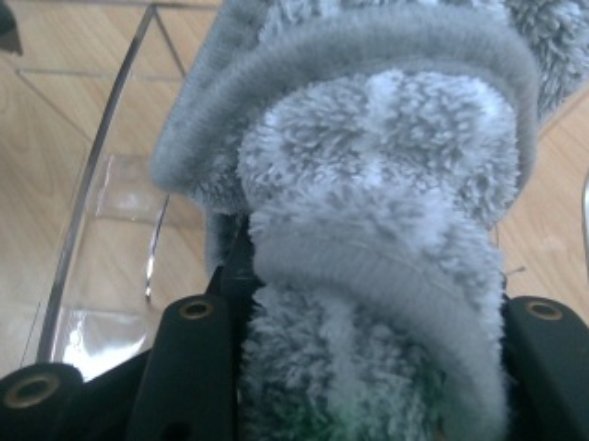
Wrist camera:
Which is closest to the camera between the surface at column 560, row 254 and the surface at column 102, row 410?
surface at column 102, row 410

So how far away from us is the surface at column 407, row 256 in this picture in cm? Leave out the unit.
6.1

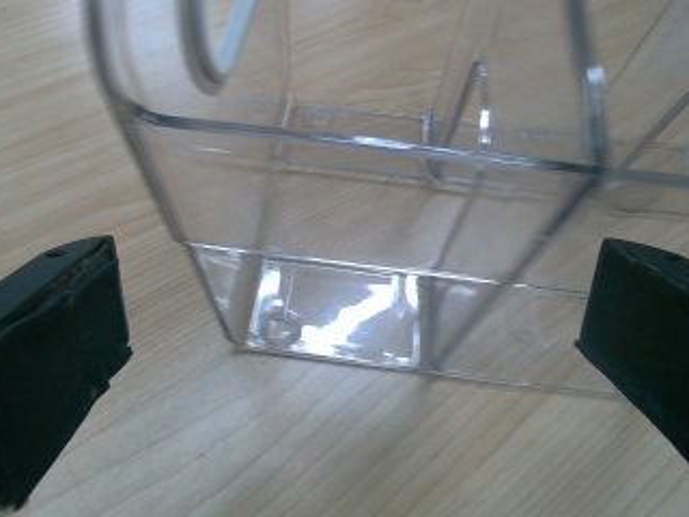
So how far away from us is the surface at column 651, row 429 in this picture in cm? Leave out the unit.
18.0

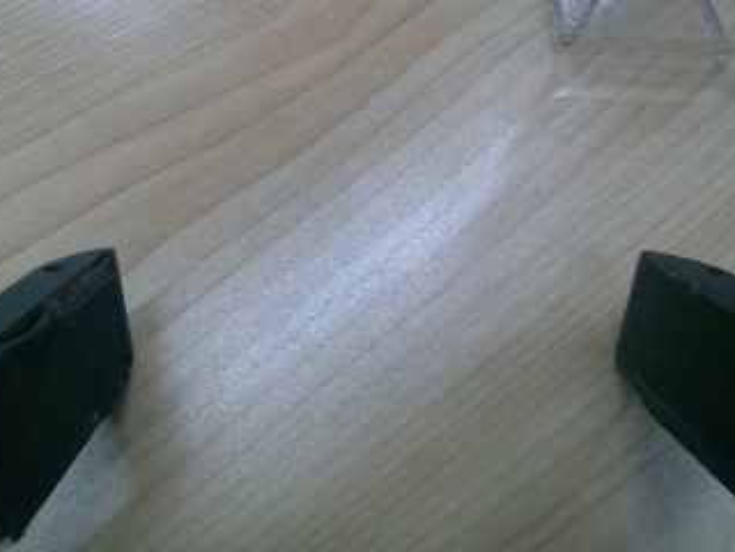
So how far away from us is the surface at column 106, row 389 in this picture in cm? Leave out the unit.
7.9

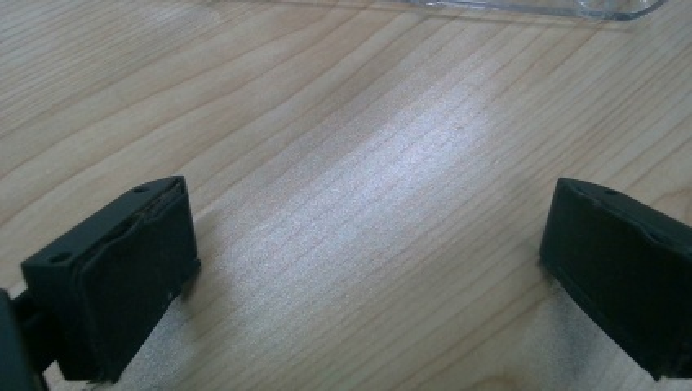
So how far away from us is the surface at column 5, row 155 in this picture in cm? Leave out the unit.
10.7

